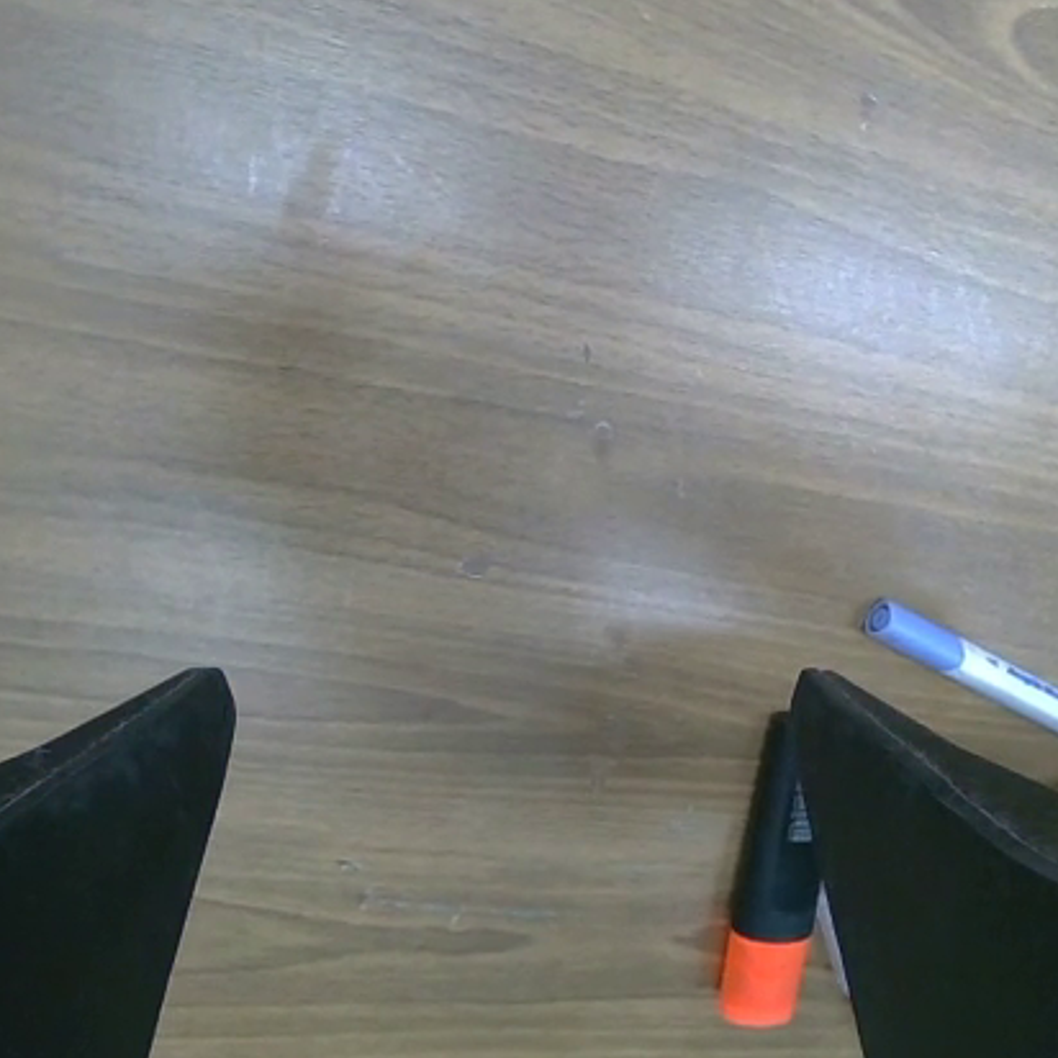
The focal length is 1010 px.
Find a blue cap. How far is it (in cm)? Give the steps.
Pixel: (894, 627)
Opposite edges: (868, 611), (961, 661)
Apparent size = √((961 − 868)² + (661 − 611)²) = 106 px
Real size ≈ 3.4 cm
Depth = focal length × real size / apparent size = 1010 × 3.4 / 106 = 32.4 cm
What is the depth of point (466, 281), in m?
0.255
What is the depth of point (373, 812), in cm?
29.2
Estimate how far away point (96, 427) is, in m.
0.245
